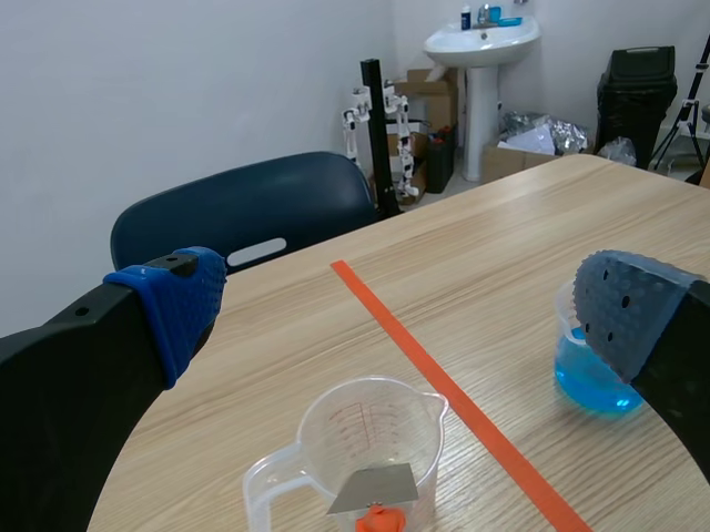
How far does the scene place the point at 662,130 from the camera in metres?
2.539

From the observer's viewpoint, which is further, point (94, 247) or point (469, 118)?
point (469, 118)

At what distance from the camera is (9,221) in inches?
32.40

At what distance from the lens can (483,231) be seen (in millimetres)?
623

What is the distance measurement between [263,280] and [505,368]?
1.070 ft

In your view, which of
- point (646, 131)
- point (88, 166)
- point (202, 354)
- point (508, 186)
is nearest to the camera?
point (202, 354)

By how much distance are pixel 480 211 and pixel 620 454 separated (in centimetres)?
41.5

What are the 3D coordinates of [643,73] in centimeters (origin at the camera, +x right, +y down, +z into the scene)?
(139.9, -98.5, 211.8)

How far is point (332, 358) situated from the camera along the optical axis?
0.450 meters

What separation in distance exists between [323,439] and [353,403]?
0.106 feet

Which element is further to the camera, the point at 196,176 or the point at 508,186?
the point at 196,176

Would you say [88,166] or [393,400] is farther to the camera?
[88,166]

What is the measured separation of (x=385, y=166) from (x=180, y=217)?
145.1 centimetres

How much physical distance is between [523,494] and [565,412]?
8.7cm

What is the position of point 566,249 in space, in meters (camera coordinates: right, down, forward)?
(0.267, -0.031, 0.560)

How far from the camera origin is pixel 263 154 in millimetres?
1476

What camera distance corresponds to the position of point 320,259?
0.609 metres

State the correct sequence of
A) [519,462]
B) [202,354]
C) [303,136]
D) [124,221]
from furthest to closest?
1. [303,136]
2. [124,221]
3. [202,354]
4. [519,462]

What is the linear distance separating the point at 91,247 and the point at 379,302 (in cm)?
78.0

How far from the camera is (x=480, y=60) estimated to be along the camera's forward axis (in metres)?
2.110

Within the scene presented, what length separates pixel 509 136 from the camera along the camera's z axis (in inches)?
88.41

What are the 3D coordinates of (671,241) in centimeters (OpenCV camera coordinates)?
(39.7, -4.2, 54.8)

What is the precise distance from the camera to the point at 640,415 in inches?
13.96
